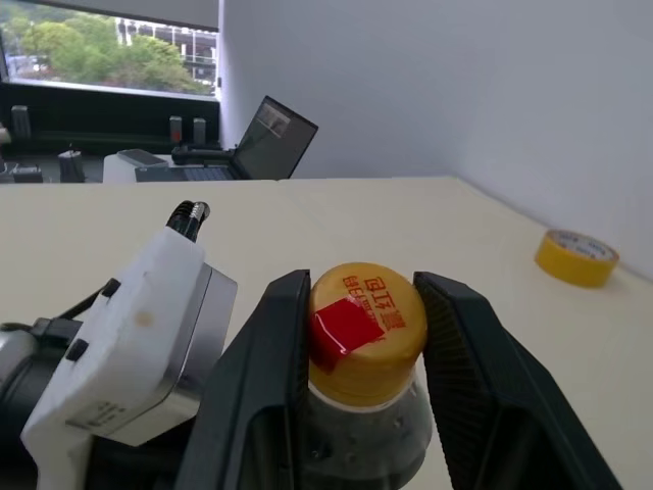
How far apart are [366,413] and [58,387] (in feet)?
0.237

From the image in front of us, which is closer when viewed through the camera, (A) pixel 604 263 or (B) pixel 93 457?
(B) pixel 93 457

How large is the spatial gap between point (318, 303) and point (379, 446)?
1.53 inches

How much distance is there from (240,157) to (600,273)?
30.10 inches

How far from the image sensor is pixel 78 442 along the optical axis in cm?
9.7

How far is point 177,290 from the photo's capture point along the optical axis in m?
0.099

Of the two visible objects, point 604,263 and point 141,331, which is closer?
point 141,331

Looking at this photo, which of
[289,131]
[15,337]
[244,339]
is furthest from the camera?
[289,131]

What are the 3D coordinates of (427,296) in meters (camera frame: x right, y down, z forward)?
(0.022, 0.011, 0.085)

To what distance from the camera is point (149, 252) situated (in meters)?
0.107

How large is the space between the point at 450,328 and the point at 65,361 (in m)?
0.095

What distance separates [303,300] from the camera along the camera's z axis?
77 millimetres

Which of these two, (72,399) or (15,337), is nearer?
(72,399)

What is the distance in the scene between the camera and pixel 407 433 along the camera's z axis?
96mm

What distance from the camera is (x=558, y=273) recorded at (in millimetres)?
489

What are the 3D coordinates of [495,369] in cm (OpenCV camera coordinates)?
(2.8, 2.0, 6.5)

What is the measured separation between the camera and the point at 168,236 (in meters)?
0.111

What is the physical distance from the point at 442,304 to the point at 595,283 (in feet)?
1.661

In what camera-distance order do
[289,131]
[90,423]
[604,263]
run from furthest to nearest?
[289,131]
[604,263]
[90,423]

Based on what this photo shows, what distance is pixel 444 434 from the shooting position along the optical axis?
0.076 metres

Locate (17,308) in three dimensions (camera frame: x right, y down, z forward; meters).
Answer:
(-0.241, 0.051, 0.318)

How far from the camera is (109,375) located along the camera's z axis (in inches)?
3.18
